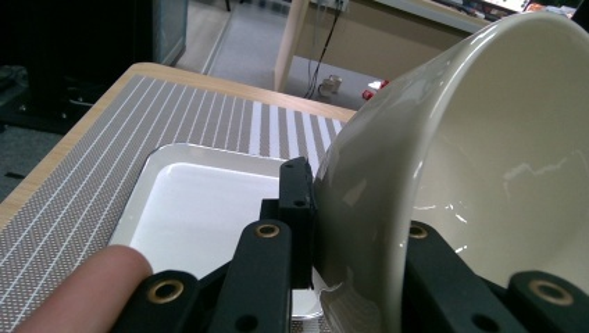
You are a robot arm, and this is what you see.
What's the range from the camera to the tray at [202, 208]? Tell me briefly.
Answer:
It's 24.8 cm away.
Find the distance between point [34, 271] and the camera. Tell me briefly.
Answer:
Approximately 17.9 cm.
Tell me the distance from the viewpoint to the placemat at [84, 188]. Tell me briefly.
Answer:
Depth: 23.1 cm.
